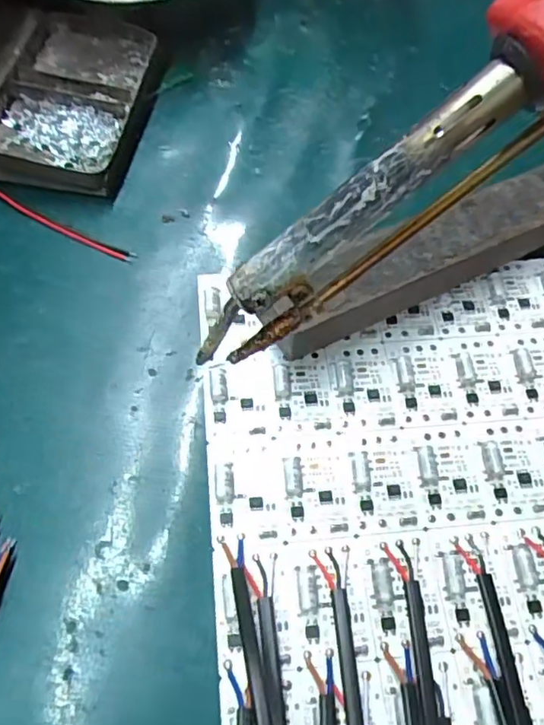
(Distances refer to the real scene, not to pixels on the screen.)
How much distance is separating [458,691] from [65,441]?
16.2cm

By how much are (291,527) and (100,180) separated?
18.3 centimetres

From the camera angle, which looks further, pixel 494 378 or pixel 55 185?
pixel 55 185

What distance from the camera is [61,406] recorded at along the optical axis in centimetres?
22.6

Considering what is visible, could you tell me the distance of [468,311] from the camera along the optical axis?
0.255 meters

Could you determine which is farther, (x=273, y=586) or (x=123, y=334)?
(x=123, y=334)

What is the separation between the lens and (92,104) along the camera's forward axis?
0.962ft

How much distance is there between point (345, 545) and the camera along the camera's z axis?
20.2 centimetres

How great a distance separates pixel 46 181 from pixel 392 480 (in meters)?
0.211

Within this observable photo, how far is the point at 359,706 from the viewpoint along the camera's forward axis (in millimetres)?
177

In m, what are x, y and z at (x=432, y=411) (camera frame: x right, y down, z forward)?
(0.064, 0.020, 0.230)

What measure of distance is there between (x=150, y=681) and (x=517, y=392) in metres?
0.174

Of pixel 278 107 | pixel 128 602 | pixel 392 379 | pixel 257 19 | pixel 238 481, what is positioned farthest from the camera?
pixel 257 19

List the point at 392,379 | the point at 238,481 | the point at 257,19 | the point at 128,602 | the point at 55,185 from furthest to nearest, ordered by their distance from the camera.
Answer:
1. the point at 257,19
2. the point at 55,185
3. the point at 392,379
4. the point at 238,481
5. the point at 128,602

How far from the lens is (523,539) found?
0.673ft

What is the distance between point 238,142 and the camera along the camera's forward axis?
301 mm

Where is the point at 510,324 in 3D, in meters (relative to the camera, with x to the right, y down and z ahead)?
(0.105, -0.017, 0.253)

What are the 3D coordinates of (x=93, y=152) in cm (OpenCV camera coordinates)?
(-8.6, -10.1, 28.4)

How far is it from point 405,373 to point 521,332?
6.1 cm

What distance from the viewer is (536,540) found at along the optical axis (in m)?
0.205

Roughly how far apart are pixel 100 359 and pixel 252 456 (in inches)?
2.99

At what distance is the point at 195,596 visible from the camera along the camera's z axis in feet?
0.630
